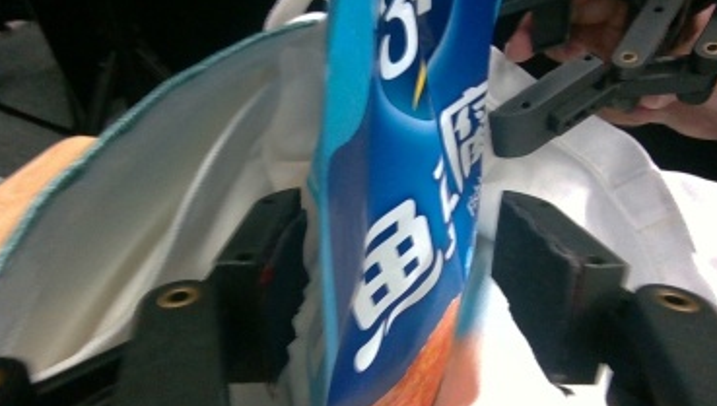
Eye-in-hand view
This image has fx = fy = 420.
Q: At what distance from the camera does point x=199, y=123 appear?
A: Looks like 132 mm.
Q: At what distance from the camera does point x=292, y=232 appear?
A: Looks like 89 mm.
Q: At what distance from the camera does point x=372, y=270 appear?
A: Looks like 110 mm.
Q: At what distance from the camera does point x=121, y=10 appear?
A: Looks like 1143 mm.
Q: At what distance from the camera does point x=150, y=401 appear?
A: Looks like 51 mm.
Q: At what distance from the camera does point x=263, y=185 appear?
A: Looks like 223 mm.
